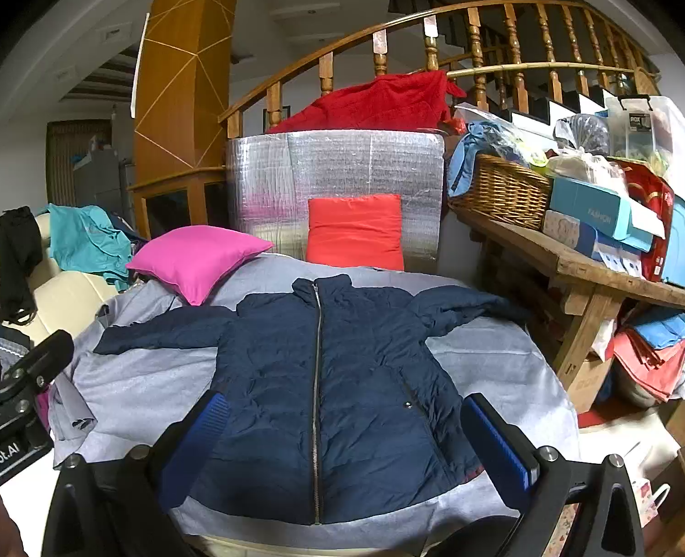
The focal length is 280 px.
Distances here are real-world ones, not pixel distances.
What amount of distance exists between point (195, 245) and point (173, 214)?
1.504 ft

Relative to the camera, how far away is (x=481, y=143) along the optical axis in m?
0.743

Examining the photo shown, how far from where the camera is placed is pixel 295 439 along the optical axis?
35.6 centimetres

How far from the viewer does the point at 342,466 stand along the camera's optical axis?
30.7cm

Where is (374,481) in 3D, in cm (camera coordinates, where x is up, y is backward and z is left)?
(-24.7, -27.8, -4.0)

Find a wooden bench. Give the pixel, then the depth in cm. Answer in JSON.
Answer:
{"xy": [579, 281], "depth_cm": 47.4}

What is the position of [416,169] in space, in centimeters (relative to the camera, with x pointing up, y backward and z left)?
(48.6, -115.0, -32.2)

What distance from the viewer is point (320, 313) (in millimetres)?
691

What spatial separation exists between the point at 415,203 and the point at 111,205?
475.7 cm

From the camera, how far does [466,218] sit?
98.0cm

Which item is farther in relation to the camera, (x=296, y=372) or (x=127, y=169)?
(x=127, y=169)

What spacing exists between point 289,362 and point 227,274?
0.495 metres

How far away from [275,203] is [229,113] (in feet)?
1.839

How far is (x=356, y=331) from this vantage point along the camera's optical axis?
59.5 cm

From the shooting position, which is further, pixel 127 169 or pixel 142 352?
pixel 127 169

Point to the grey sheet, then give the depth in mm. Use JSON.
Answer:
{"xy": [144, 381], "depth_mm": 461}

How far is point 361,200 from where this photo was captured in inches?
47.54

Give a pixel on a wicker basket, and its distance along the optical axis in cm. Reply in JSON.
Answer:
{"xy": [496, 193], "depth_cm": 77.8}

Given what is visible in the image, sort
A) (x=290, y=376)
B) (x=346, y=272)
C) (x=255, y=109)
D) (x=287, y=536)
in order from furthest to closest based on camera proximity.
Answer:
(x=255, y=109)
(x=346, y=272)
(x=290, y=376)
(x=287, y=536)

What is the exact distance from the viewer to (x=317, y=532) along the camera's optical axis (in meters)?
0.247
